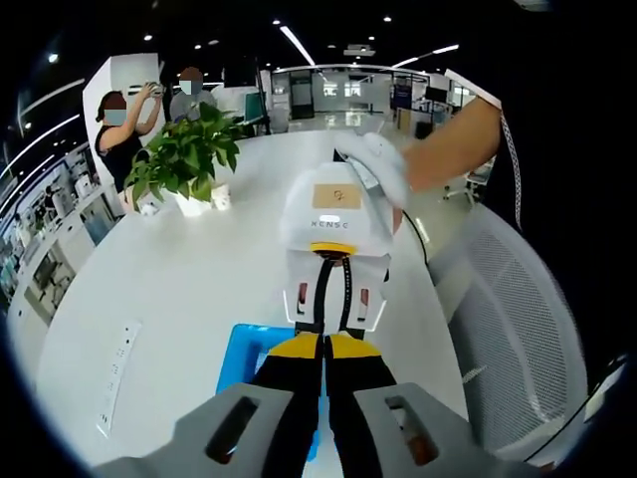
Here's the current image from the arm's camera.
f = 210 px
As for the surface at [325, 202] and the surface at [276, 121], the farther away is the surface at [276, 121].
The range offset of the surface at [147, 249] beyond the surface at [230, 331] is 0.172 m.
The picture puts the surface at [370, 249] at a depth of 0.120 m.
